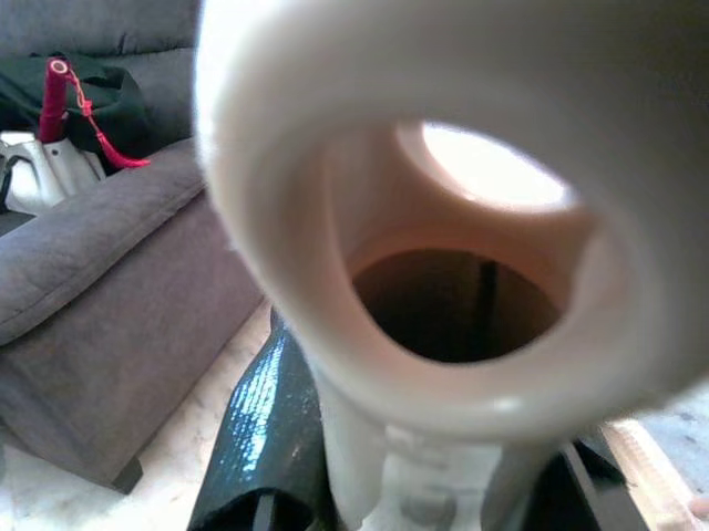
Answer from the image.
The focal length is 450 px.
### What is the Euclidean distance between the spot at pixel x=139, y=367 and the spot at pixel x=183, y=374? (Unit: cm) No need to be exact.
15

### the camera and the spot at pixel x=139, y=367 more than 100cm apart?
No.

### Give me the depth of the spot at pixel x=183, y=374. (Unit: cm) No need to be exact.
93

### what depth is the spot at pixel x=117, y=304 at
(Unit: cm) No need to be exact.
72

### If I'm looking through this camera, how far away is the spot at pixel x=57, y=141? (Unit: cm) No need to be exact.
84

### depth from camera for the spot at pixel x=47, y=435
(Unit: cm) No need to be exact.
72

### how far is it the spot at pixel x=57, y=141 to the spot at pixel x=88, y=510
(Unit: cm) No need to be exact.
71

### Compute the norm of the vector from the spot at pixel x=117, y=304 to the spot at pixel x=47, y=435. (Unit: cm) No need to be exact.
24

